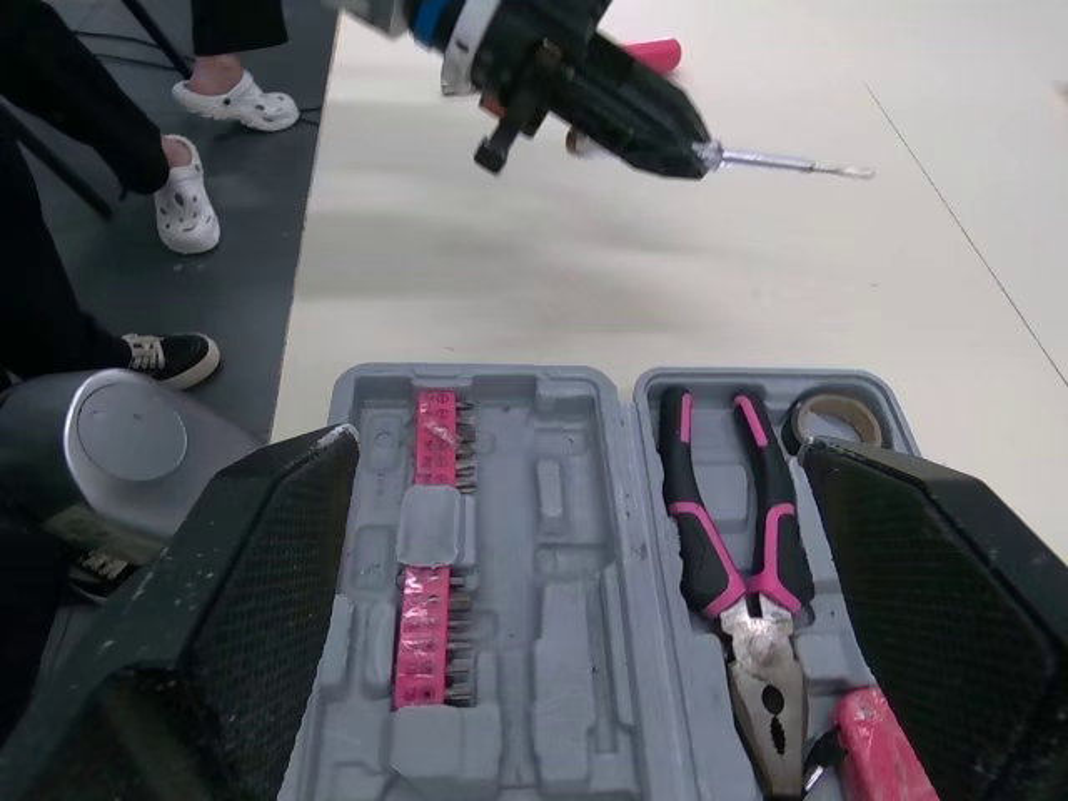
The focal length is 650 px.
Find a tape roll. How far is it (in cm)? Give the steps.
Position in the image: (825, 413)
Edge pixels: (783, 426), (876, 417)
Span in pixels = sqrt((876 - 783)^2 + (426 - 417)^2) = 93 px
Physical span ≈ 4.3 cm
Distance = focal length * physical span / span in pixels = 650 * 4.3 / 93 = 30.1 cm
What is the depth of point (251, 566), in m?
0.064
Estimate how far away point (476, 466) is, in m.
0.262
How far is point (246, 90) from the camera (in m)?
1.465
